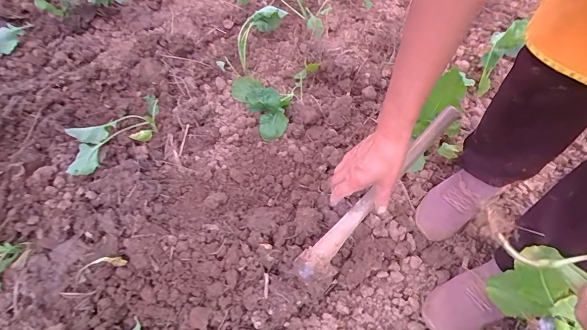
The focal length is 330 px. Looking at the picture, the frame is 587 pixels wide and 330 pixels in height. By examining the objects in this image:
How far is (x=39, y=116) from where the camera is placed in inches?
31.06

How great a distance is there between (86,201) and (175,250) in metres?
0.234

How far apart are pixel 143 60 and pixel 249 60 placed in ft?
0.970

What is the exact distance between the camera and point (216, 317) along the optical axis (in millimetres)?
556

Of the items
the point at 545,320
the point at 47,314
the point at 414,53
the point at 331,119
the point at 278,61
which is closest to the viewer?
the point at 414,53

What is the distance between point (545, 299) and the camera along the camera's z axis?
0.425 meters

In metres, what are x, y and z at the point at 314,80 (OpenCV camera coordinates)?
(0.063, -0.247, 0.972)

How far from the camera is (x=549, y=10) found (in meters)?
0.360

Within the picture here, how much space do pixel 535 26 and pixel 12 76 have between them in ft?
3.861

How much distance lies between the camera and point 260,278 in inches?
22.90

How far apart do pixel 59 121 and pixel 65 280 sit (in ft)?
1.126

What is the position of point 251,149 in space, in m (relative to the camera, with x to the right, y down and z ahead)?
(-0.104, -0.038, 0.831)

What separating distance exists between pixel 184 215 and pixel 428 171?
0.544 meters

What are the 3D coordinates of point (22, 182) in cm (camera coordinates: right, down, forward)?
(-57.0, 3.7, 70.1)

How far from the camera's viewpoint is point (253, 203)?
0.769m

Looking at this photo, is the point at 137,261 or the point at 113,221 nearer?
the point at 137,261

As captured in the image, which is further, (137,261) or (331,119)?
(331,119)

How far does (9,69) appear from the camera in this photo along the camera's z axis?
92.3 centimetres

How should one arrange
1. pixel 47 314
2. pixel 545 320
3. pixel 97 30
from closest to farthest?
pixel 545 320
pixel 47 314
pixel 97 30

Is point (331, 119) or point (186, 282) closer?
point (186, 282)

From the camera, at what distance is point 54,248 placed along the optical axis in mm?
617

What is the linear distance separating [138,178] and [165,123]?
19.5 cm

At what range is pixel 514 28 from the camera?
0.874 m
